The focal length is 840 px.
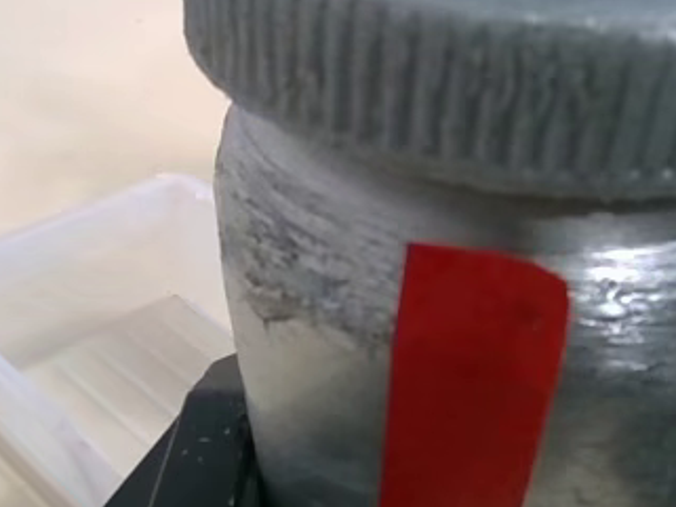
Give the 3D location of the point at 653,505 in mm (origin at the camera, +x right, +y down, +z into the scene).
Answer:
(22, 18, 56)

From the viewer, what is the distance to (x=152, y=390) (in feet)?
0.812

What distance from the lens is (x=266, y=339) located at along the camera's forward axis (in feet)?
0.198

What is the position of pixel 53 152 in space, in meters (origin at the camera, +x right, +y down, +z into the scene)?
(-0.123, -0.043, 0.375)

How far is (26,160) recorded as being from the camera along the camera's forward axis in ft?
1.200

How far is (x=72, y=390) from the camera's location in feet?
0.807

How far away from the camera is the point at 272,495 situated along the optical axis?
0.219ft

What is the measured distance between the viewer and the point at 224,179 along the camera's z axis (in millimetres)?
63

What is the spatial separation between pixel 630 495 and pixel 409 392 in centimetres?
1.7

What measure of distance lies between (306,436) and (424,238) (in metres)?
0.018

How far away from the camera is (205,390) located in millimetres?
77

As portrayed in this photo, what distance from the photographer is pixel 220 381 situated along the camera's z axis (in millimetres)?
78

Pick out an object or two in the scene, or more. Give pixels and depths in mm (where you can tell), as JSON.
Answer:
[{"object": "red strip", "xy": [481, 501], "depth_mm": 55}, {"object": "shallow clear plastic rectangular box", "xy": [72, 362]}]
